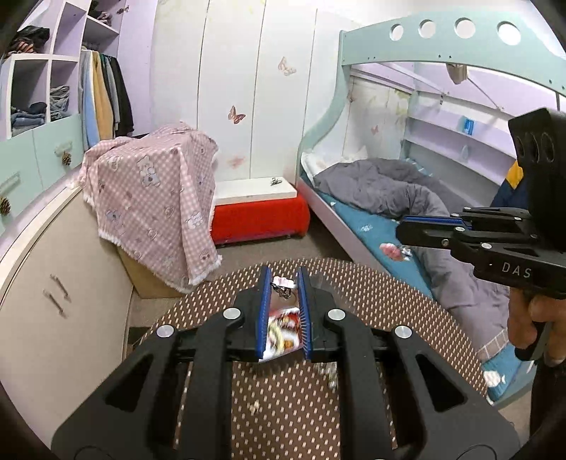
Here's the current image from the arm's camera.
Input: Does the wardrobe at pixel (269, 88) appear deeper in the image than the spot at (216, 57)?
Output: Yep
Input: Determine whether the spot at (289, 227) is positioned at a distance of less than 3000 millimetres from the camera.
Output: Yep
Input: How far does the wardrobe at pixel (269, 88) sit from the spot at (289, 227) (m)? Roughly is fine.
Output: 1.00 metres
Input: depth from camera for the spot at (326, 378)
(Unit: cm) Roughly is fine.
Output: 23 centimetres
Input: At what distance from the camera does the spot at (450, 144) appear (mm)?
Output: 1351 millimetres
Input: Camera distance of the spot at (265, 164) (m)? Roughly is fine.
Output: 1.63 metres
